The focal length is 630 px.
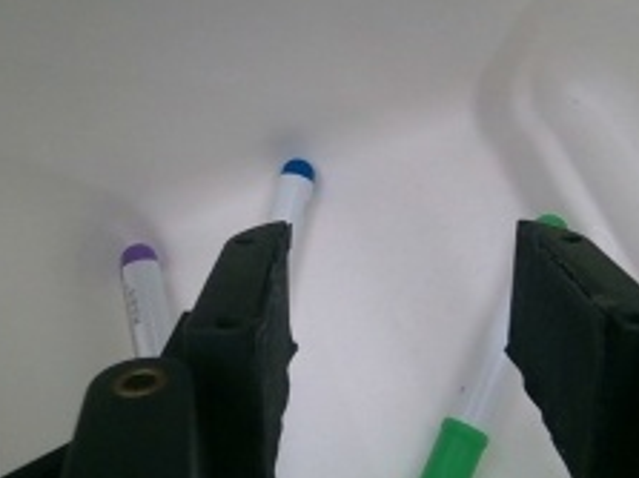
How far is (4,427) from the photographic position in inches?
7.00

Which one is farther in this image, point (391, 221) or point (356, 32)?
point (391, 221)

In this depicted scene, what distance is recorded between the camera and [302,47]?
0.708 ft

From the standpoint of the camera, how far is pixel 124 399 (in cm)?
6.7

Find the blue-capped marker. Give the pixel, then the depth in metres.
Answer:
(293,187), 0.260 metres

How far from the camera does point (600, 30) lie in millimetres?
230

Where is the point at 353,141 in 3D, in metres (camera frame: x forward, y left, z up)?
(0.266, -0.015, 0.042)

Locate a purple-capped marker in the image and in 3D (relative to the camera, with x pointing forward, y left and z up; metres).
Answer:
(141, 293), at (0.255, 0.071, -0.022)

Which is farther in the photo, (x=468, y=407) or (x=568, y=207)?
(x=568, y=207)

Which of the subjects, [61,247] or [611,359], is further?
[61,247]

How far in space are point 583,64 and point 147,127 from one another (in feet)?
0.57

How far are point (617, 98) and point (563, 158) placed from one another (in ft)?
0.10

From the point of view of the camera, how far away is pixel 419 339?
0.800 feet

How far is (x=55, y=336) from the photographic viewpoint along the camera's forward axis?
0.22m

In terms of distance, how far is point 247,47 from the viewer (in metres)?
0.21

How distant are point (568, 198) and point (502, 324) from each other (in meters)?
0.06

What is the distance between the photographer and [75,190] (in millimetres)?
237

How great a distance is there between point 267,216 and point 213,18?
0.10 m

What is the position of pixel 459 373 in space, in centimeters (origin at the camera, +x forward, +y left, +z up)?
(23.6, -5.4, -5.1)
